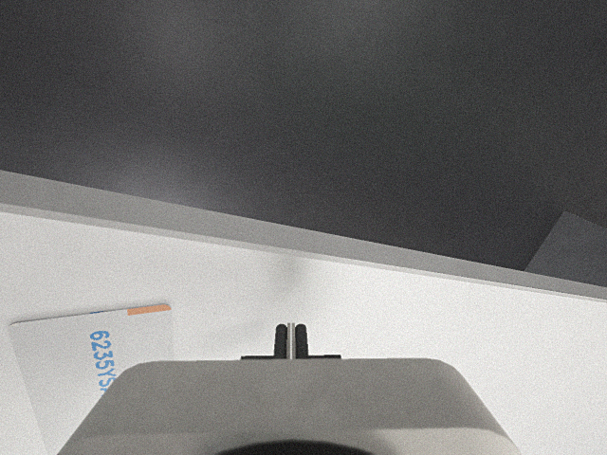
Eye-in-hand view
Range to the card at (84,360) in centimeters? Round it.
The range from the camera to the card at (84,360) is 14 centimeters.
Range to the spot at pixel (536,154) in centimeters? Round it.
The range from the camera to the spot at pixel (536,154) is 126 centimeters.
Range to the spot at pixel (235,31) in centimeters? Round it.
The range from the camera to the spot at pixel (235,31) is 76 centimeters.
